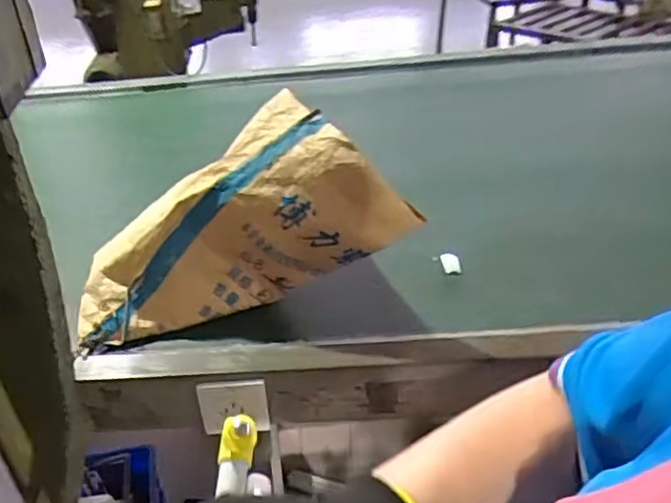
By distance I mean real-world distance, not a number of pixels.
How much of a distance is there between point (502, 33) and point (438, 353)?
2.17 metres

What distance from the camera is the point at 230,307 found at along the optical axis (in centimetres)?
89.3

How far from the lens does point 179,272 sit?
857mm

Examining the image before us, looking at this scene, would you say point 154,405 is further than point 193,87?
No

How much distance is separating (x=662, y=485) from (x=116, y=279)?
2.512 feet

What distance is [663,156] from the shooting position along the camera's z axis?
1587 millimetres

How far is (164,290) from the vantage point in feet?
2.81

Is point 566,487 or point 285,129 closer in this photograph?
point 566,487

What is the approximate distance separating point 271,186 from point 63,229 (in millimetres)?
654

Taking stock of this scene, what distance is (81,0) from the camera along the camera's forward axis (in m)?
2.21

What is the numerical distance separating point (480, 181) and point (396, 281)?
0.58 metres

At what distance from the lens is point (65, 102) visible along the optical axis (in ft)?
4.64

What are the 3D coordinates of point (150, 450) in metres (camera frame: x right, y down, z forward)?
(-0.435, 0.469, 1.435)

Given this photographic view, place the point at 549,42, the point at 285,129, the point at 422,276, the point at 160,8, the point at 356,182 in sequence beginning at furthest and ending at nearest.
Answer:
the point at 549,42 > the point at 160,8 > the point at 422,276 > the point at 285,129 > the point at 356,182

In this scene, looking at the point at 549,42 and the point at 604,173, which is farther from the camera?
the point at 549,42

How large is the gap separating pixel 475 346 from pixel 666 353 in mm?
527

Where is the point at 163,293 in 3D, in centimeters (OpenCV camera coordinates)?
(-23.6, 5.7, 85.8)

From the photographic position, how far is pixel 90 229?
1293 millimetres

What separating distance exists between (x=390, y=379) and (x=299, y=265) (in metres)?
0.20

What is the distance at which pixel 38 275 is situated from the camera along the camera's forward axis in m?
0.22

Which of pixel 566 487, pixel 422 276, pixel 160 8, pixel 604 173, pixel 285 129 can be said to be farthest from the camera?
pixel 160 8

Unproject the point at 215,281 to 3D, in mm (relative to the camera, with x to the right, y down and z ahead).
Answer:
(-168, 41, 879)

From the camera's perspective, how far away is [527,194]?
149.1cm
